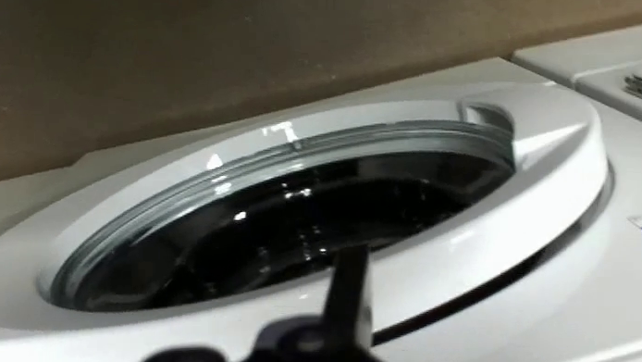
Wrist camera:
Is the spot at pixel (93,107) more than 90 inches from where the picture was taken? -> Nope.
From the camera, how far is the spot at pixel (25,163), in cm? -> 100.4 centimeters.
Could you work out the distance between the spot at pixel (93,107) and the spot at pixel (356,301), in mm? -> 909 millimeters.
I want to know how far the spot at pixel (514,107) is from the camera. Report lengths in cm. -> 55.0 centimeters.
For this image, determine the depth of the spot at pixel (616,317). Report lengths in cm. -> 32.6 centimeters.
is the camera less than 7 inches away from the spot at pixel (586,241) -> Nope.
